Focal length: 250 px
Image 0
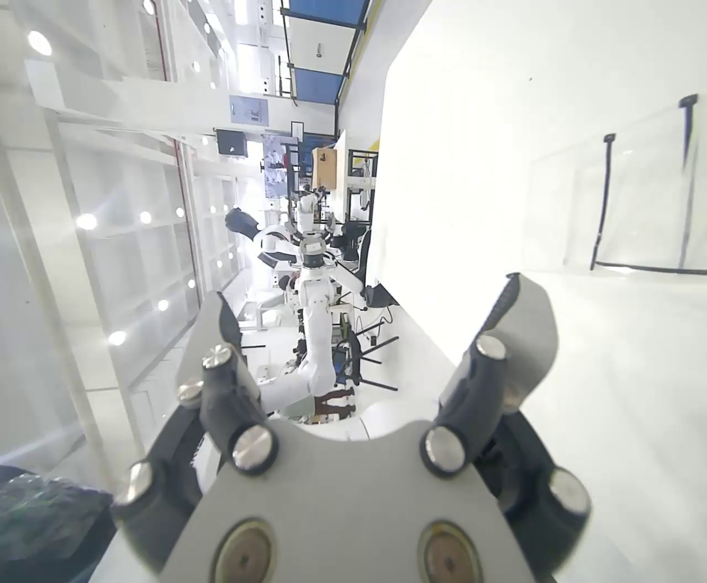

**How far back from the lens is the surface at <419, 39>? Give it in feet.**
The picture puts the surface at <419, 39> at a depth of 1.6ft.

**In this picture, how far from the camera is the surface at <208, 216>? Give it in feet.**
Judging by eye, the surface at <208, 216> is 16.8ft from the camera.

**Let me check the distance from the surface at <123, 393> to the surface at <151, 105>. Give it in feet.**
Taking depth into account, the surface at <123, 393> and the surface at <151, 105> are 13.5ft apart.

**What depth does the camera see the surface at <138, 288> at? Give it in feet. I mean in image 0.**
The surface at <138, 288> appears at a camera distance of 12.7ft.

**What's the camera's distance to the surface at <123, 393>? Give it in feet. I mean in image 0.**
The surface at <123, 393> appears at a camera distance of 10.9ft.

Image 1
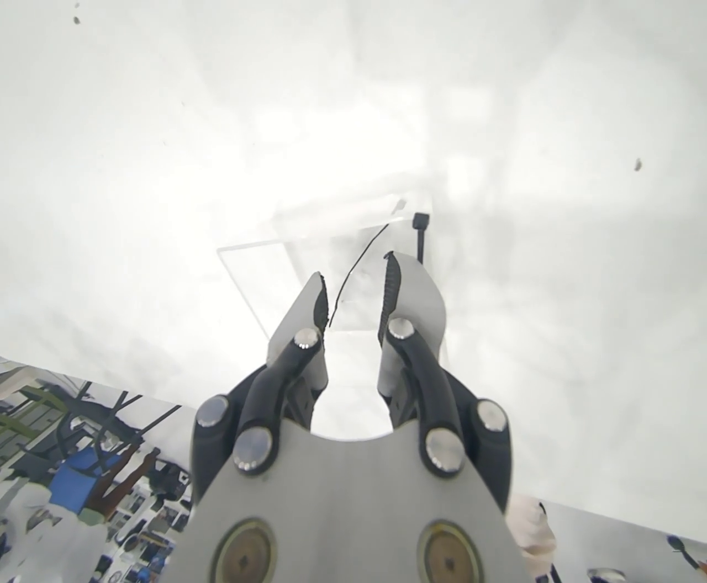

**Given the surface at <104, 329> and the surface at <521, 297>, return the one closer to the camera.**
Between the surface at <104, 329> and the surface at <521, 297>, the lens is nearest to the surface at <521, 297>.

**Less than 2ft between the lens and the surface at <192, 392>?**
yep

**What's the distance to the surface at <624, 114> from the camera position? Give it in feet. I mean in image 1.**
The distance between the lens and the surface at <624, 114> is 0.3ft.

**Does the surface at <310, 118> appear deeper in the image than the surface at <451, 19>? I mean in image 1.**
yep

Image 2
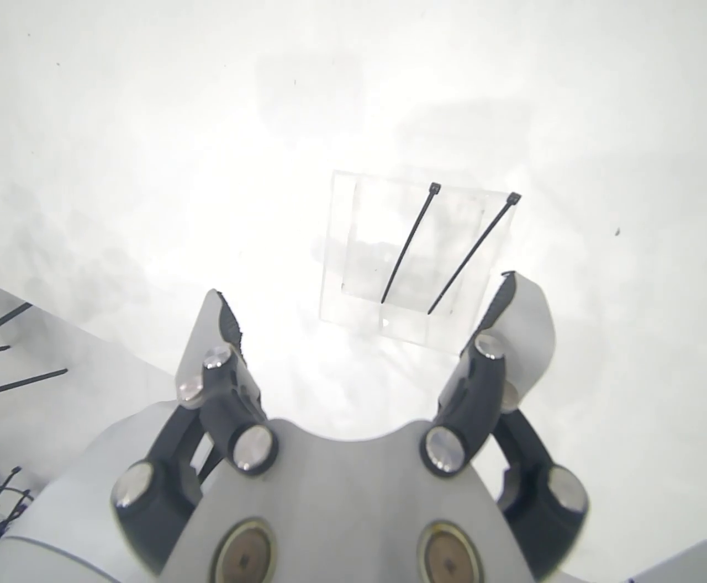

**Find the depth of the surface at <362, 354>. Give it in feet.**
Seen from the camera, the surface at <362, 354> lies at a depth of 0.7ft.

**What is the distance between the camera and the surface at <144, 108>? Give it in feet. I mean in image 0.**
The z-distance from the camera to the surface at <144, 108> is 11.8ft.

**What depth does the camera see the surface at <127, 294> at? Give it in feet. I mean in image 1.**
The estimated depth of the surface at <127, 294> from the camera is 0.7ft.

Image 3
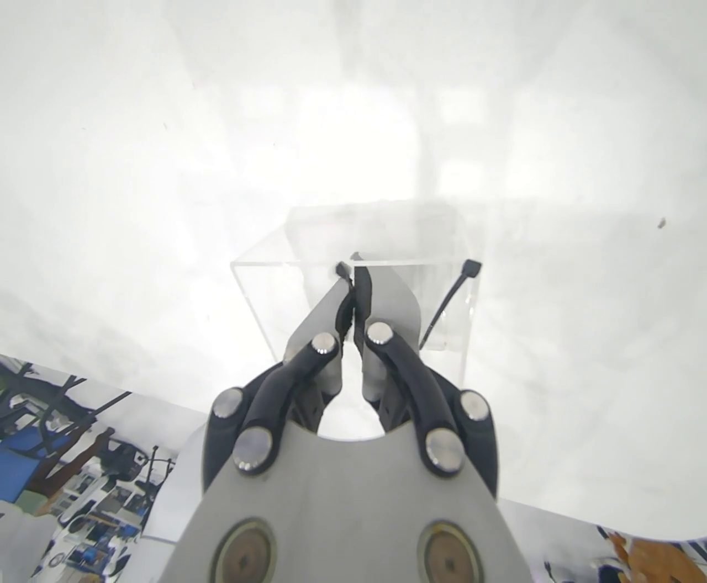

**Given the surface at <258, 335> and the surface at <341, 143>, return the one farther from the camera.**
Of the pair the surface at <258, 335> and the surface at <341, 143>, the one farther out is the surface at <258, 335>.

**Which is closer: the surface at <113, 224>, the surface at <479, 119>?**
In this photo, of the surface at <113, 224> and the surface at <479, 119>, the one closer to the camera is the surface at <479, 119>.

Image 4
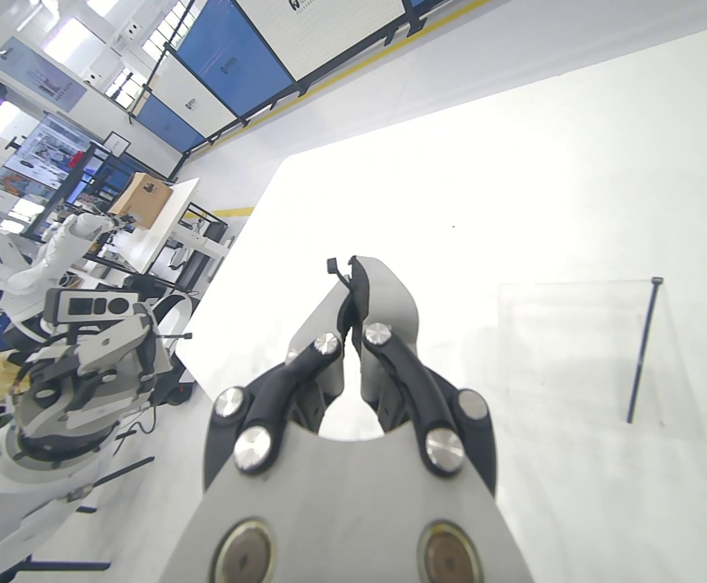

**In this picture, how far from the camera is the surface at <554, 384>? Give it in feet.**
Seen from the camera, the surface at <554, 384> lies at a depth of 0.7ft.

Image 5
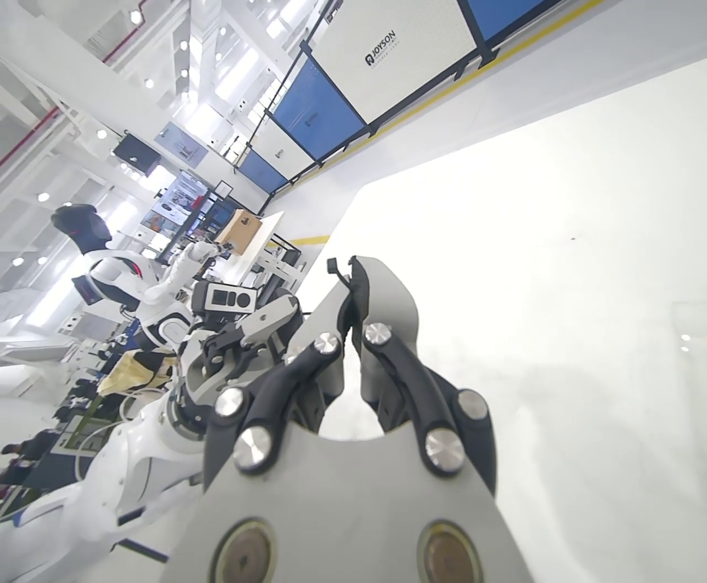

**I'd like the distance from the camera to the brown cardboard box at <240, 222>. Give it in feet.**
The camera sees the brown cardboard box at <240, 222> at a depth of 6.4ft.

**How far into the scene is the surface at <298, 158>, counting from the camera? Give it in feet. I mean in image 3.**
The range from the camera to the surface at <298, 158> is 0.4ft.

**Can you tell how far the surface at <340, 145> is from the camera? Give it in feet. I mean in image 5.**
The distance between the lens and the surface at <340, 145> is 11.5ft.

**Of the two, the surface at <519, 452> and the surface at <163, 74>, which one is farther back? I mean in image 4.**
Of the surface at <519, 452> and the surface at <163, 74>, the more remote from the camera is the surface at <163, 74>.

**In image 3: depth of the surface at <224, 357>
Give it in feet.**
Relative to the camera, the surface at <224, 357> sits at a depth of 0.7ft.

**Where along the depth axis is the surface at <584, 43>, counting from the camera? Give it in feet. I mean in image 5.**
The camera sees the surface at <584, 43> at a depth of 4.5ft.

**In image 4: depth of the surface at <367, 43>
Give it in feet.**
The distance from the camera to the surface at <367, 43> is 7.3ft.

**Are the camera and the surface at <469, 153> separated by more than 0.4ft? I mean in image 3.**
nope

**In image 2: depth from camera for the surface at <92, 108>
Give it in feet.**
Looking through the camera, the surface at <92, 108> is about 0.6ft away.

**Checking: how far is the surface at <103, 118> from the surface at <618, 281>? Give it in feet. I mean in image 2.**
The surface at <103, 118> and the surface at <618, 281> sit about 1.3ft from each other.

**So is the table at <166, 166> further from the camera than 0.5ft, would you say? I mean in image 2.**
yep

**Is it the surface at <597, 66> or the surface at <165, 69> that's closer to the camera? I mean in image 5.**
For the surface at <597, 66> versus the surface at <165, 69>, closer to the camera is the surface at <597, 66>.

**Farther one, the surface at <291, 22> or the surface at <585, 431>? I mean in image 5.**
Seen from the camera, of the surface at <291, 22> and the surface at <585, 431> the further one is the surface at <291, 22>.

